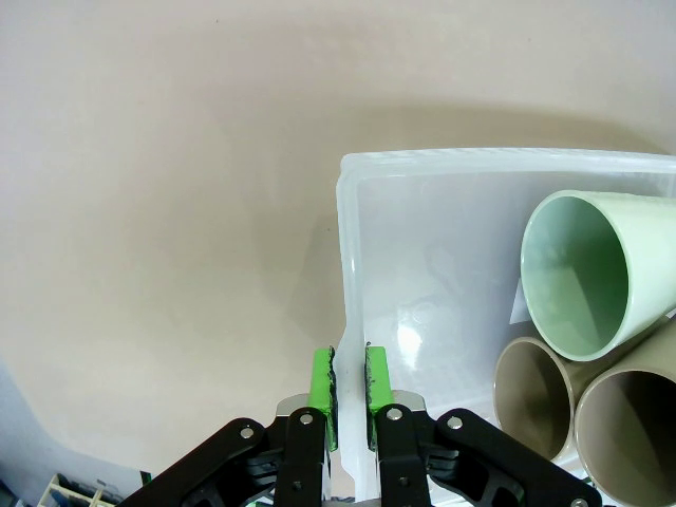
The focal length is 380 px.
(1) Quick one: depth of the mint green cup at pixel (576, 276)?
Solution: Looks like 178 mm.
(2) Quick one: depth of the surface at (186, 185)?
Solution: Looks like 217 mm.
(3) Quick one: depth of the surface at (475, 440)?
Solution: Looks like 89 mm.
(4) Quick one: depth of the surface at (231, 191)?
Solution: Looks like 223 mm.
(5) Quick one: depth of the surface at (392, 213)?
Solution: Looks like 174 mm.
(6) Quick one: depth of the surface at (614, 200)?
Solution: Looks like 138 mm.
